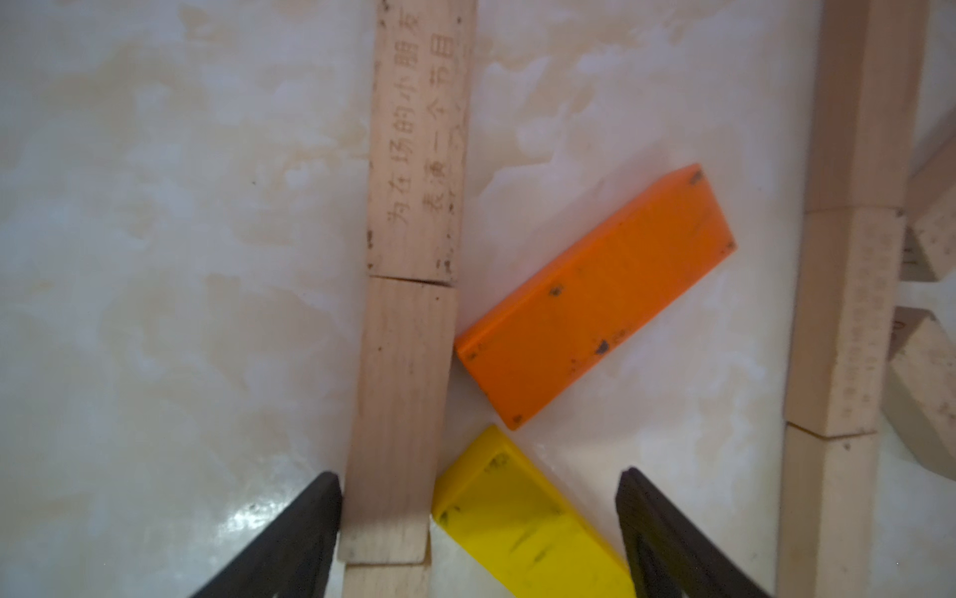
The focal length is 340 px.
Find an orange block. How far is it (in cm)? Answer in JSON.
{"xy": [639, 260], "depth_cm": 9.9}
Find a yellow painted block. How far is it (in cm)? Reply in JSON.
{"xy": [499, 507], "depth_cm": 10.0}
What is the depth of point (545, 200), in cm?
10.7
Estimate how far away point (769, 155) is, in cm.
12.0
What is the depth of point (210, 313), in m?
0.094
